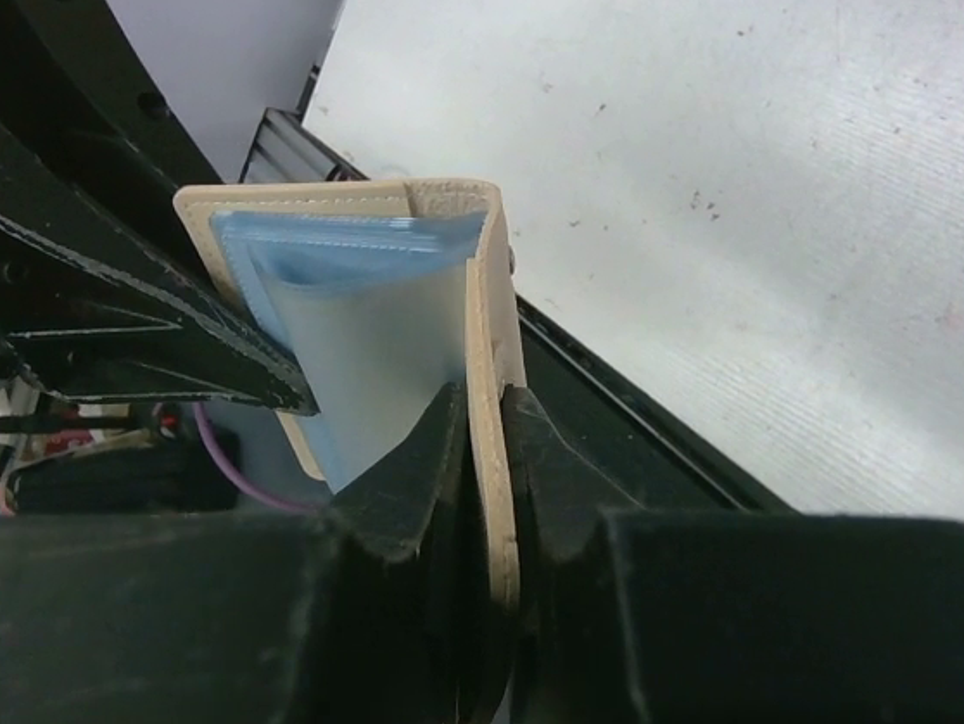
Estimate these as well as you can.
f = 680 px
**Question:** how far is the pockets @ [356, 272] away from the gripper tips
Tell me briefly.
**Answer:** I estimate 39mm.

